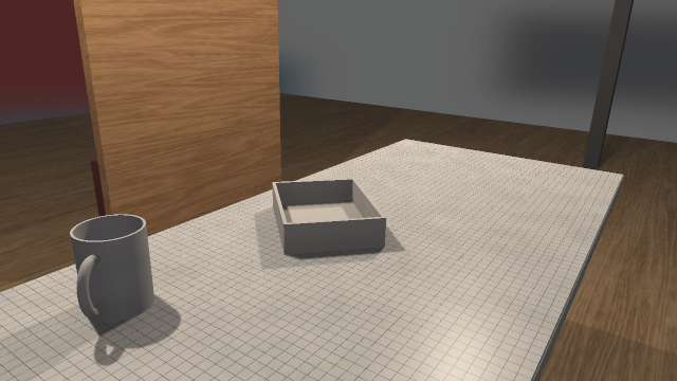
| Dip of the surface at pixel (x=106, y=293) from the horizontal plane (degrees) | 89 |
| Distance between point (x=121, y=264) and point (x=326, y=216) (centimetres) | 34.3 |
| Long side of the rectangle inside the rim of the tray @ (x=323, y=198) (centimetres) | 16.8 |
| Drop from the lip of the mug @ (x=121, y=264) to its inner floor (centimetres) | 8.7 |
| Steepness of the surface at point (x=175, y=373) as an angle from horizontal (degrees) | 0 |
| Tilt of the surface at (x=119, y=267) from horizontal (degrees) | 90 |
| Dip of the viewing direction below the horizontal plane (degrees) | 19 |
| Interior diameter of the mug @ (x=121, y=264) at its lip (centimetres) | 6.5 |
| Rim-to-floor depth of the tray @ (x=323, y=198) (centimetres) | 3.9 |
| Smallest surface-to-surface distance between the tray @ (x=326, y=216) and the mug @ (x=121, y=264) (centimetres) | 17.0 |
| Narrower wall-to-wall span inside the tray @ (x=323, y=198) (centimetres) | 13.0 |
